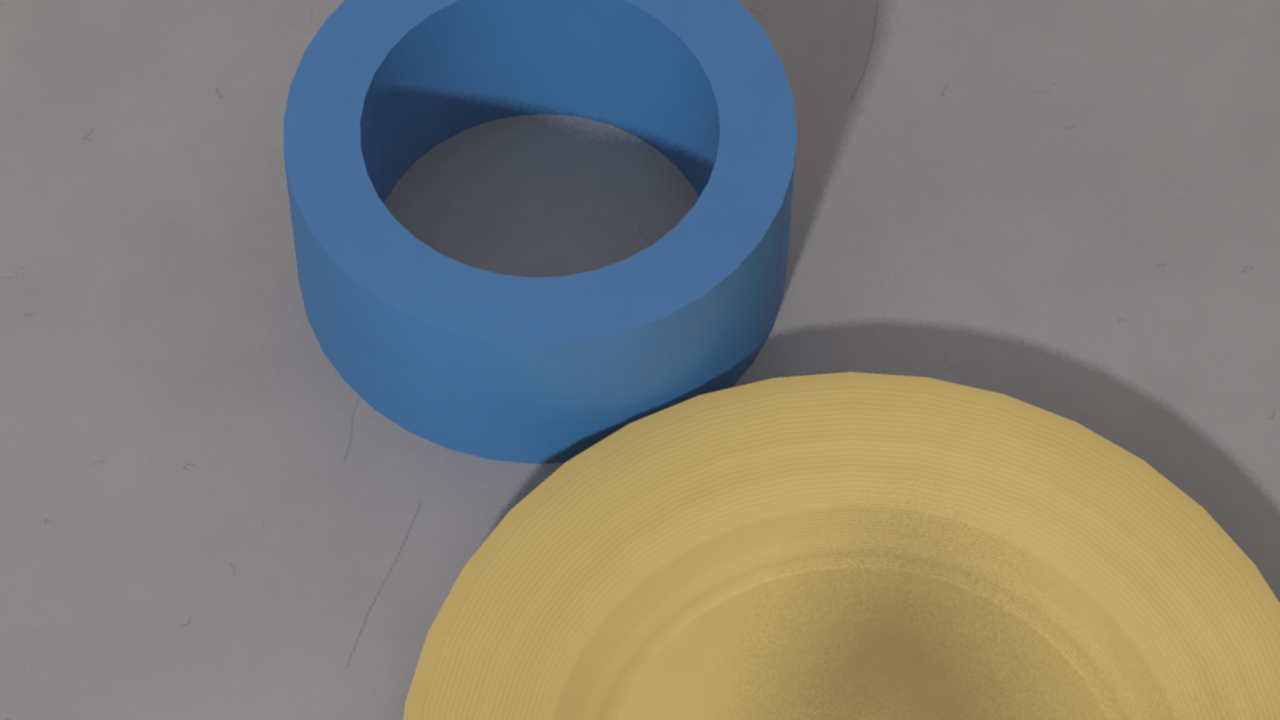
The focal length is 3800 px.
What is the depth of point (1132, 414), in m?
0.82
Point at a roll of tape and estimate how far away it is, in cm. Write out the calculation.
Pixel: (538, 334)
Opposite edges: (293, 232), (789, 232)
Apparent size = 789 − 293 = 496 px
Real size ≈ 10.4 cm
Distance = focal length × real size / apparent size = 3800 × 10.4 / 496 = 79.7 cm
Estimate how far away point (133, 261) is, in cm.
84.0
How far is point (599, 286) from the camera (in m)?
0.78
